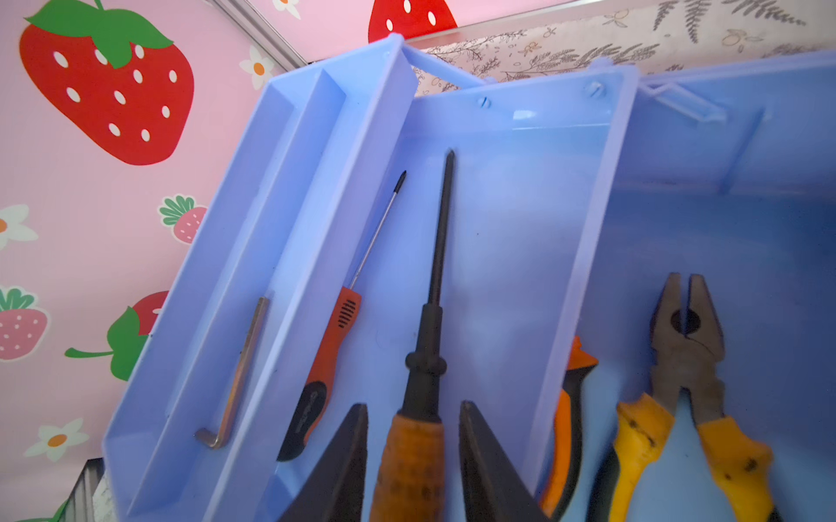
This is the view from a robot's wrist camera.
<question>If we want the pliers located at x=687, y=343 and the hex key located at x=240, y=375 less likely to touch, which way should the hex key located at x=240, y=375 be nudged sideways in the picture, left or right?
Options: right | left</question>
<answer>left</answer>
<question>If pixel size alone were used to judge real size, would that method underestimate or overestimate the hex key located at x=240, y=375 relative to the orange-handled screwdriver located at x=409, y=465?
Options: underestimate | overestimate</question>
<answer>underestimate</answer>
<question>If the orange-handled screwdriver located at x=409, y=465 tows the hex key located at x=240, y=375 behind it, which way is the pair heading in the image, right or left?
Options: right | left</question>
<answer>right</answer>
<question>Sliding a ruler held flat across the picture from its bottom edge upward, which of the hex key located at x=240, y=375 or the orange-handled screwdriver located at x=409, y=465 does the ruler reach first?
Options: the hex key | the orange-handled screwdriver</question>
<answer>the orange-handled screwdriver</answer>
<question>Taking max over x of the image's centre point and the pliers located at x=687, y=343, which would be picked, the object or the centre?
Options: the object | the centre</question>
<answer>the object</answer>
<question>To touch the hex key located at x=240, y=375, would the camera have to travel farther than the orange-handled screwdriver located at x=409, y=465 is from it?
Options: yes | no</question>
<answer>yes</answer>
